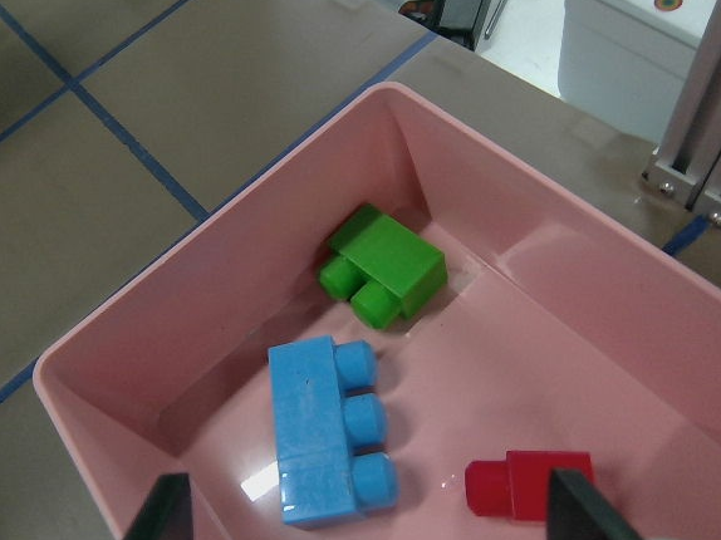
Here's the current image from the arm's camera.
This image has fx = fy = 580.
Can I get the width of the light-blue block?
6.0 cm

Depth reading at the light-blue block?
29.4 cm

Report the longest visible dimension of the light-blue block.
9.6 cm

